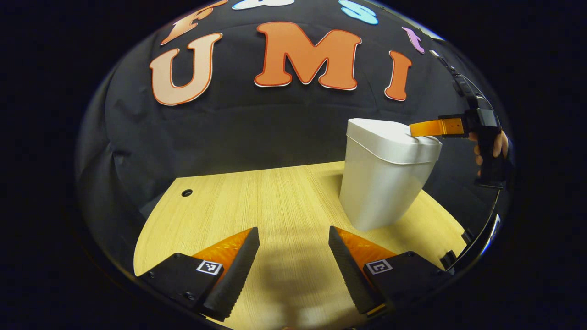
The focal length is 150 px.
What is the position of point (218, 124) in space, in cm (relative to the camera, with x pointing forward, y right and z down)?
(42.9, -25.0, -16.8)

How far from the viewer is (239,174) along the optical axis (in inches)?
22.71

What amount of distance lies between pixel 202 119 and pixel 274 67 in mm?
302

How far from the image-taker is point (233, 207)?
0.422 meters

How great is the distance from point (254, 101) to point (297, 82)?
0.503ft

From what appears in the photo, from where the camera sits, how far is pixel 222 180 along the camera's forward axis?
21.36 inches

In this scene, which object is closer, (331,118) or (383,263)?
(383,263)

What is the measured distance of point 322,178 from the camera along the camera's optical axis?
1.820 ft

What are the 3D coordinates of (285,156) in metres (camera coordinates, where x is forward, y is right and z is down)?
(0.560, -0.028, -0.056)

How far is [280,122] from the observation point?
47.1 centimetres

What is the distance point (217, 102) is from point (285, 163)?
362mm

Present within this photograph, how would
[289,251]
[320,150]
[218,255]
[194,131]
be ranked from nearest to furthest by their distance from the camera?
1. [218,255]
2. [289,251]
3. [194,131]
4. [320,150]

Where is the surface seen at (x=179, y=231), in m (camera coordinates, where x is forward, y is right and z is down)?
(0.305, -0.338, 0.212)

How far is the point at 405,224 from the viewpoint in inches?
12.80

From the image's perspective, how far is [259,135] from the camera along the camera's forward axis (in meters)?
0.489

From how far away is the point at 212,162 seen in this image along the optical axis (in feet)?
1.703

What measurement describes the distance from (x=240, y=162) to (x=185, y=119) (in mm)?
287

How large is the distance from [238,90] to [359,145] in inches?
15.29

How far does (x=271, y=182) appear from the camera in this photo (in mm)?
528

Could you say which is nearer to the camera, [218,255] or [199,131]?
[218,255]

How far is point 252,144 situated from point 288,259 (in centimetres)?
42.6

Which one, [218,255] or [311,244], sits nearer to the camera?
[218,255]

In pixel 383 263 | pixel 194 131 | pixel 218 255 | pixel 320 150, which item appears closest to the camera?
pixel 383 263
